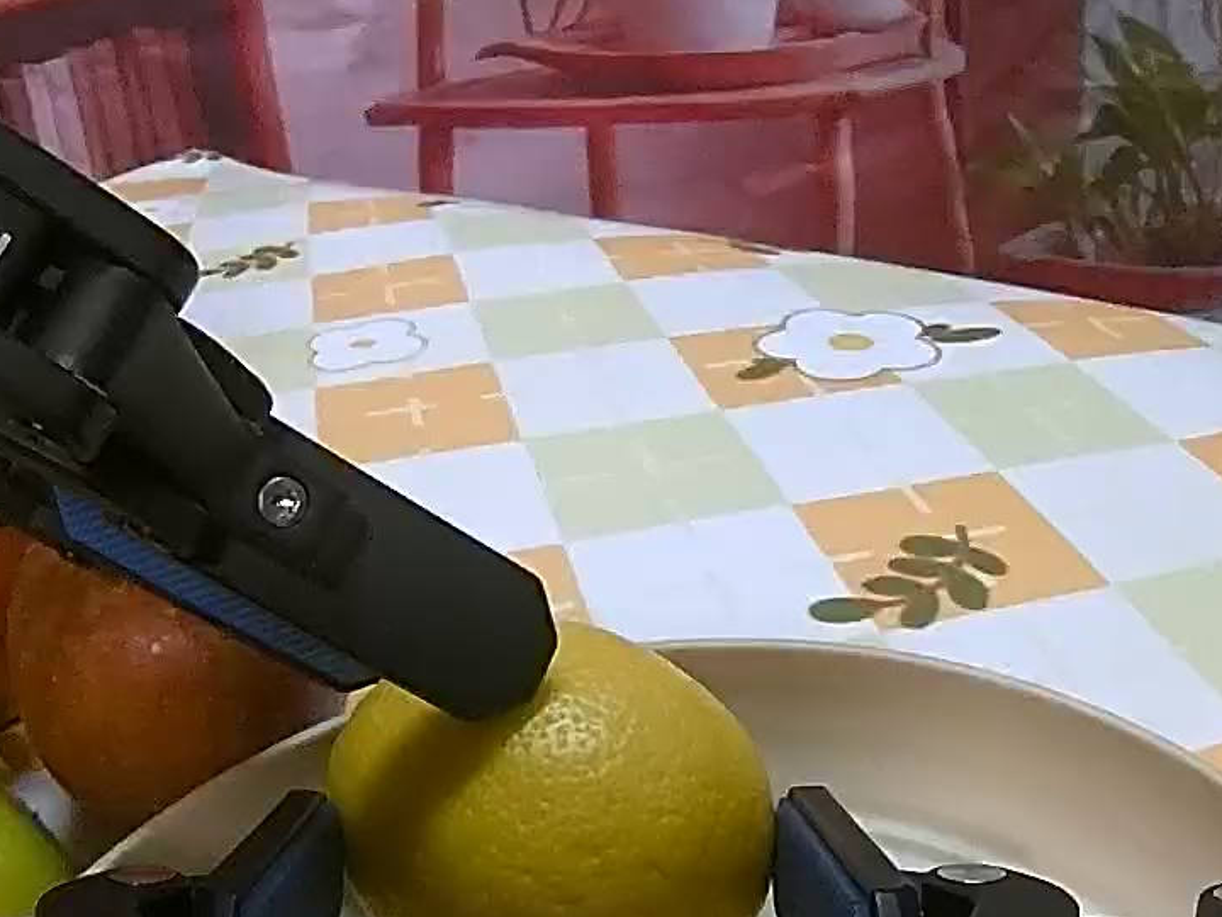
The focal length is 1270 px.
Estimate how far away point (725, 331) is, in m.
0.401
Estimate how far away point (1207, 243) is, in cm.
103.4
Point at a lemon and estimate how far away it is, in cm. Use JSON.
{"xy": [564, 860], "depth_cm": 13.0}
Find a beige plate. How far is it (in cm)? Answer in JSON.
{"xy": [951, 759], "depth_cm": 19.3}
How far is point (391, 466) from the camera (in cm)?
33.9
